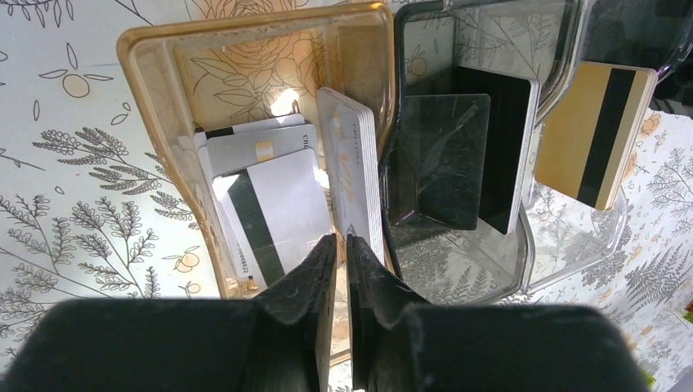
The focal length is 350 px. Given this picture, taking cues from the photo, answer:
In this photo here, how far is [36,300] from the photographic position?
176mm

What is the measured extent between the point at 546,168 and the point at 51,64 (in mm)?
286

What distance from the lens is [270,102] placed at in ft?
0.57

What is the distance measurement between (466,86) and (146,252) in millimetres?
195

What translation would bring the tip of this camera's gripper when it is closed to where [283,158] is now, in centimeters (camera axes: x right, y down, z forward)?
(-3.1, -4.0, 3.2)

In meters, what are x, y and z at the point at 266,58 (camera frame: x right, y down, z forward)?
(-0.038, -0.066, 0.163)

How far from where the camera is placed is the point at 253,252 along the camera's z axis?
19.7 cm

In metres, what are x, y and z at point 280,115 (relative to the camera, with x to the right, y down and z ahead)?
(-0.034, -0.042, 0.177)

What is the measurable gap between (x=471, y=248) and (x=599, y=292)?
22.9 cm

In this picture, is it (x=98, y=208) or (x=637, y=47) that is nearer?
(x=98, y=208)

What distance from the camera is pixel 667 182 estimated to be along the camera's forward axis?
1.119 feet

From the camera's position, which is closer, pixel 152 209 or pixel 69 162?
pixel 69 162

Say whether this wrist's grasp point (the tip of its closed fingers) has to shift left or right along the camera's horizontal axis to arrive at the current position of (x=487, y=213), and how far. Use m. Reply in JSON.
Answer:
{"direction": "right", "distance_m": 0.084}

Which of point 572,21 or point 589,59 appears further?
point 589,59

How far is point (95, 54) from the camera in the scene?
0.460 ft

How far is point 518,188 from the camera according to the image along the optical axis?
18.1 centimetres

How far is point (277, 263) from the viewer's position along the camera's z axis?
0.676 feet

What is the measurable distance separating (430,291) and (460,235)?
0.178ft

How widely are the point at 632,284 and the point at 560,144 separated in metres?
0.30

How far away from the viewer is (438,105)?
0.605 feet

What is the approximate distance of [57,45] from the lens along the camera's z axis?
0.443 ft

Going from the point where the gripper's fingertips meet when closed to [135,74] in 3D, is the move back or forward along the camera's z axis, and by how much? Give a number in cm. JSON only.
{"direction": "back", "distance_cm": 5.5}

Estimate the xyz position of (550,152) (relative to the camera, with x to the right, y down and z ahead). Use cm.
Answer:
(14.1, -3.3, 24.4)

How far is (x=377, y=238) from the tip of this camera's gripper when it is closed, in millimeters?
20

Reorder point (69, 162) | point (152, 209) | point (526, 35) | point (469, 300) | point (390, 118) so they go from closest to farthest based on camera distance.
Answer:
point (390, 118) < point (69, 162) < point (152, 209) < point (526, 35) < point (469, 300)

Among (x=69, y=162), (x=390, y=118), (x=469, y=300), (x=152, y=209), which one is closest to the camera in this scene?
(x=390, y=118)

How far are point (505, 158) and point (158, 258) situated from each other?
19.2 cm
